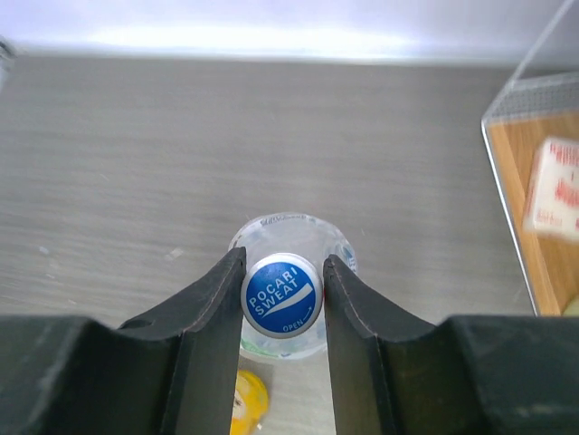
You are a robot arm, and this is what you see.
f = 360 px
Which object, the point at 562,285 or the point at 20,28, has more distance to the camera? the point at 20,28
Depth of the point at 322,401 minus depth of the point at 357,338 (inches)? 13.2 inches
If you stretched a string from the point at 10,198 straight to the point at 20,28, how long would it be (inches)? 13.3 inches
